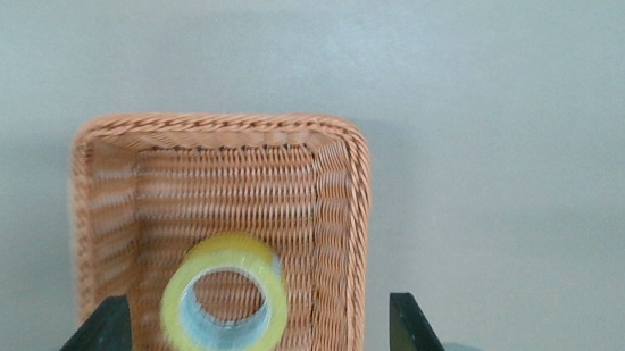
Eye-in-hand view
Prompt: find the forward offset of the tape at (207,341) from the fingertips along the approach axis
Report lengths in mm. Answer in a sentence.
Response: Moving straight along its axis, the tool tip reaches the level of the tape at (207,341) after 218 mm.

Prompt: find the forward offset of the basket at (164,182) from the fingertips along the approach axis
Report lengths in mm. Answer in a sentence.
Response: Moving straight along its axis, the tool tip reaches the level of the basket at (164,182) after 254 mm.

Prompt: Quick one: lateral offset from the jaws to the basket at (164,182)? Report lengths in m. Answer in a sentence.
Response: The arm's lateral step to align the jaws with the basket at (164,182) is 0.105 m left.

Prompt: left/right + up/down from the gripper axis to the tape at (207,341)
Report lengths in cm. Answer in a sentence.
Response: Aligning the claw with the tape at (207,341) in the gripper frame takes 6.1 cm left and 14.8 cm down.

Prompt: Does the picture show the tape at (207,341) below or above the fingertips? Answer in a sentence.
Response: In the picture, the tape at (207,341) is below the fingertips.

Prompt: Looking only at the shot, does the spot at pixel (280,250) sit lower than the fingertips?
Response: No.

